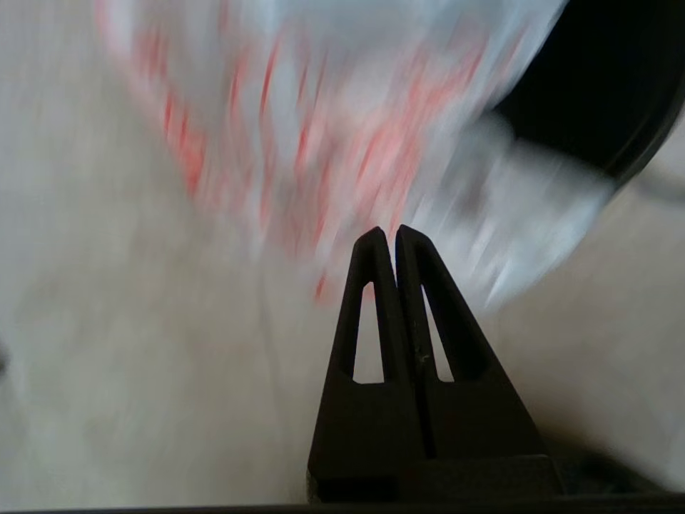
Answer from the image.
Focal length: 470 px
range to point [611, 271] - 64.0 centimeters
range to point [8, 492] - 56.9 centimeters
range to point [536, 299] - 63.1 centimeters
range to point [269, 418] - 62.1 centimeters
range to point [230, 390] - 59.6 centimeters
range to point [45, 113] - 47.2 centimeters
